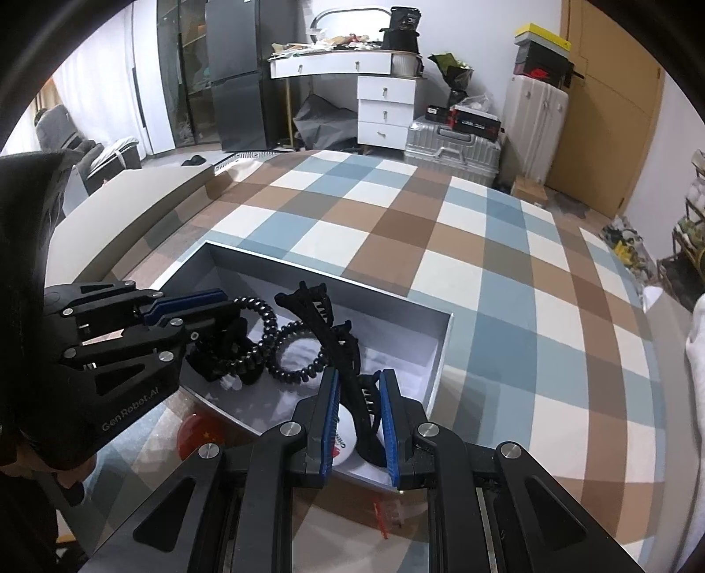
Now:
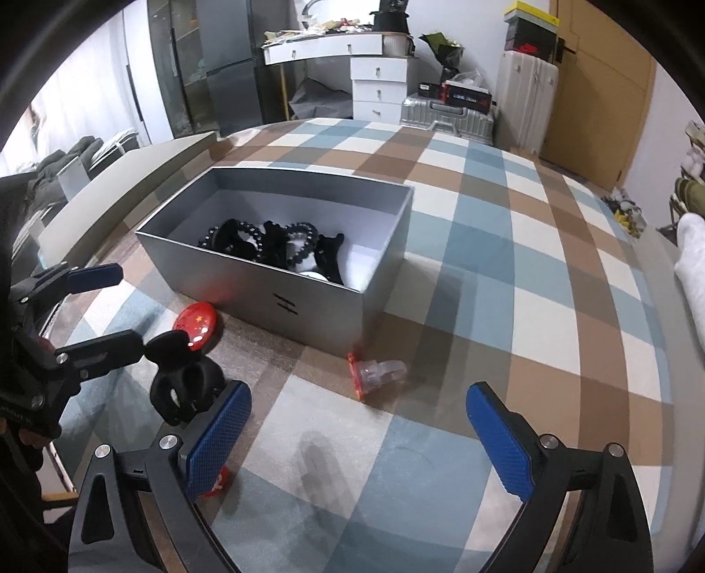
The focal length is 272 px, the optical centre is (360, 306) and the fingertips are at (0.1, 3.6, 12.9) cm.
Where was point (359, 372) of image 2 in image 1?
[383, 516]
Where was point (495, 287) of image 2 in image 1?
[516, 396]
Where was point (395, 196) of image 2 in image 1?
[437, 317]
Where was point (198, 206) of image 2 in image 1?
[195, 285]
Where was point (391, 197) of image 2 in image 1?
[431, 317]
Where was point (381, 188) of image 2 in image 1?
[419, 308]
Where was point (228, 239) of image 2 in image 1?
[232, 338]
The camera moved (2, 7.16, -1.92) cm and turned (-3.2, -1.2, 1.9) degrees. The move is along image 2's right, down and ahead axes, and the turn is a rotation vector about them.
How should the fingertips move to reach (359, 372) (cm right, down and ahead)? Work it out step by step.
Same point in image 1: (383, 516)
Lens distortion: too large to triangulate
Depth by eye ≈ 14.0 cm
Right of the camera = (x - centre x) * depth / focal length = (359 - 360) * 14.0 / 272 = -0.1 cm
Down from the camera = (y - centre y) * depth / focal length = (372 - 306) * 14.0 / 272 = 3.4 cm
Offset = (right, down, depth) - fingertips = (-0.1, 3.4, 14.0) - (0.1, 3.6, 12.9) = (-0.2, -0.2, 1.1) cm
Between the fingers? maybe
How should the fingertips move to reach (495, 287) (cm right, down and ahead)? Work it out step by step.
Same point in image 1: (516, 396)
Lens distortion: too large to triangulate
Depth by eye ≈ 19.8 cm
Right of the camera ≈ 10.7 cm
Down from the camera ≈ -1.5 cm
Offset = (right, down, depth) - fingertips = (10.7, -1.5, 19.8) - (0.1, 3.6, 12.9) = (10.6, -5.1, 6.9) cm
Between the fingers? no
